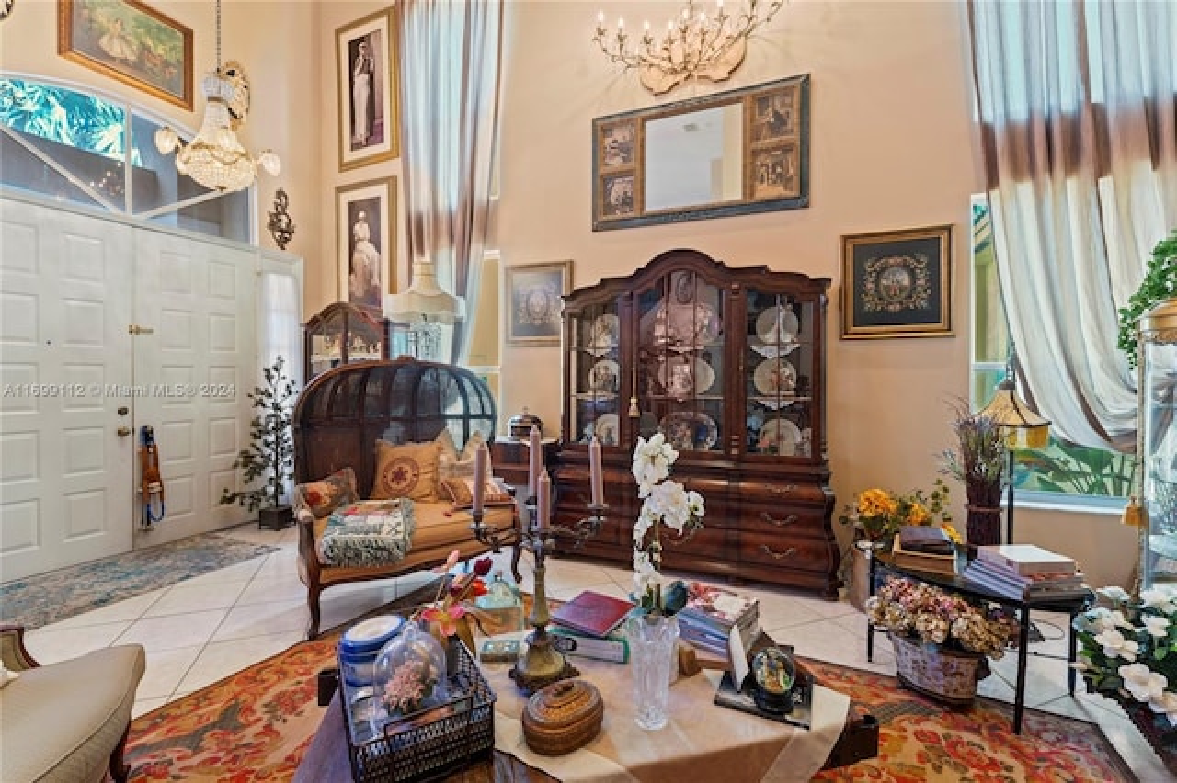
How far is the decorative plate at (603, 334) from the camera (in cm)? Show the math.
Endpoints: (603, 314), (603, 353)
Actual span ≈ 27.7 cm
Apparent span = 353 − 314 = 39 px
Focal length ≈ 540 px
Depth = focal length × actual span ÷ apparent span = 540 × 27.7 ÷ 39 = 383.5 cm
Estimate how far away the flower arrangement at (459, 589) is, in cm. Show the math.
Endpoints: (484, 556), (438, 636)
Actual span ≈ 25.9 cm
Apparent span = √((484 − 438)² + (636 − 556)²) = 92 px
Depth = focal length × actual span ÷ apparent span = 540 × 25.9 ÷ 92 = 152.0 cm
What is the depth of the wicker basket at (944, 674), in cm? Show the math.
Endpoints: (889, 639), (986, 665)
Actual span ≈ 39.1 cm
Apparent span = √((986 − 889)² + (665 − 639)²) = 100 px
Depth = focal length × actual span ÷ apparent span = 540 × 39.1 ÷ 100 = 211.1 cm
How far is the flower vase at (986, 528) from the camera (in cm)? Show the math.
Endpoints: (972, 505), (972, 559)
Actual span ≈ 26.0 cm
Apparent span = 559 − 505 = 54 px
Depth = focal length × actual span ÷ apparent span = 540 × 26.0 ÷ 54 = 260.0 cm
